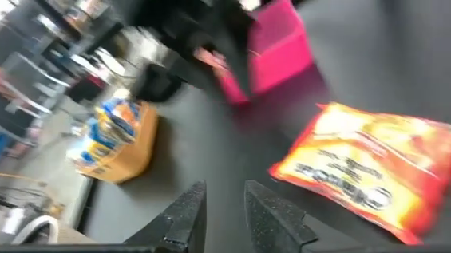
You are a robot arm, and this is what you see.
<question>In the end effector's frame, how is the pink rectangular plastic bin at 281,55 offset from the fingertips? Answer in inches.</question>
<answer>4.1 in to the right; 2.0 in up; 12.1 in forward</answer>
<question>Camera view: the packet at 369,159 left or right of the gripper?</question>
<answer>Right</answer>
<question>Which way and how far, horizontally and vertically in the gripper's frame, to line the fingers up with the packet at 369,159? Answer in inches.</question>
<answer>5.7 in to the right; 1.5 in down</answer>
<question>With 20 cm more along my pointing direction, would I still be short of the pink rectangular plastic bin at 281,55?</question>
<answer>Yes</answer>
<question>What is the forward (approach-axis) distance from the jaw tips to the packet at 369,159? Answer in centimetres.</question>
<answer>12.5 cm</answer>
